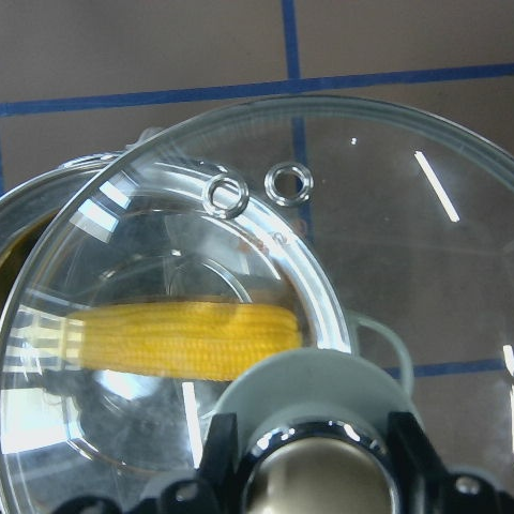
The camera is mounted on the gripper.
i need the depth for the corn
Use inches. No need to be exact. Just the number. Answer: 10
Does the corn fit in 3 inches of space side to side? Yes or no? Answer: Yes.
